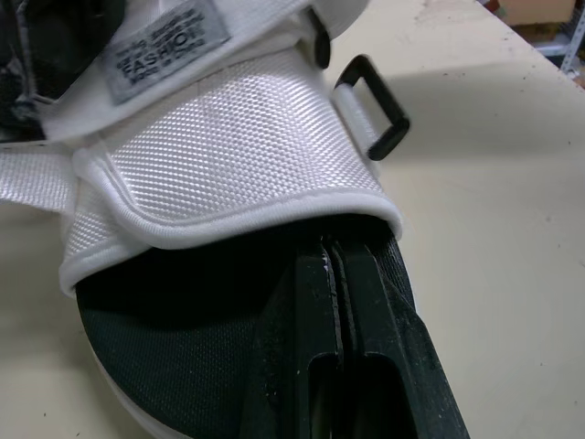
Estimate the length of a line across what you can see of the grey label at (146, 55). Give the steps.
Actual size ~ 3.5 cm
Opposite edges: (107, 79), (218, 14)
Apparent size = sqrt((218 - 107)**2 + (79 - 14)**2) = 129 px
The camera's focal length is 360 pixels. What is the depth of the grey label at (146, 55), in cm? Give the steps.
Distance = focal length * actual size / apparent size = 360 * 3.5 / 129 = 9.8 cm
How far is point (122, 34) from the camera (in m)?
0.096
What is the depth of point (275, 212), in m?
0.081
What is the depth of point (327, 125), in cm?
9.8
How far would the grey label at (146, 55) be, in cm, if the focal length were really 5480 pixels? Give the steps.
Distance = focal length * actual size / apparent size = 5480 * 3.5 / 129 = 148.7 cm
